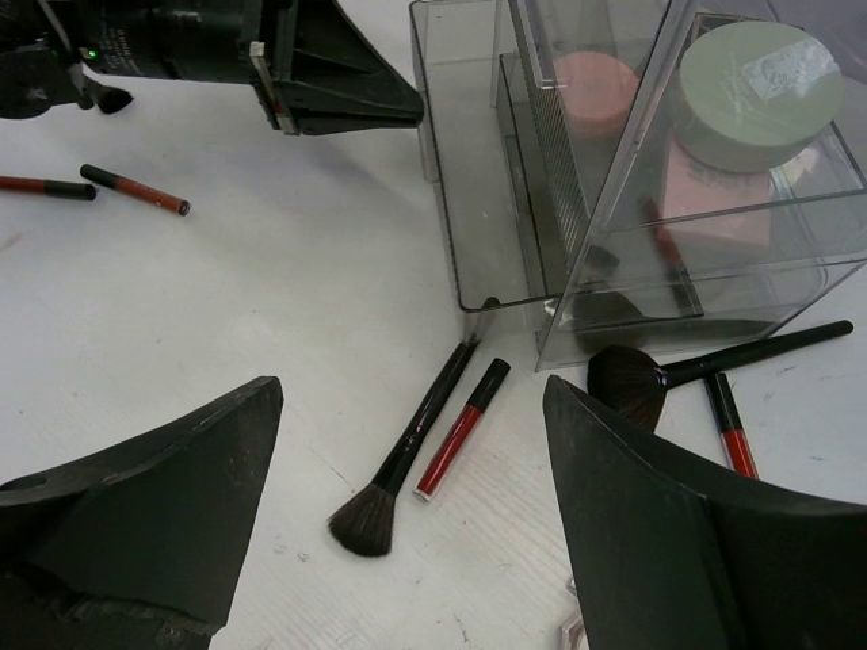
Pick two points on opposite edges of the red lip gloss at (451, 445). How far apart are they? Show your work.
Real span ≈ 10.4 cm
Endpoints: (420, 497), (503, 361)
Apparent span = √((503 − 420)² + (497 − 361)²) = 159 px
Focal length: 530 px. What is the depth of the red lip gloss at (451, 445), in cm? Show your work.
Distance from the camera = focal length × real span ÷ apparent span = 530 × 10.4 ÷ 159 = 34.7 cm
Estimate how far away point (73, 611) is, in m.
0.067
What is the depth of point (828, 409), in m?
0.343
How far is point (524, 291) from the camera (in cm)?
39.1
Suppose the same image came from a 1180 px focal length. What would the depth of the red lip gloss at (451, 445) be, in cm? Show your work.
Distance from the camera = focal length × real span ÷ apparent span = 1180 × 10.4 ÷ 159 = 77.2 cm
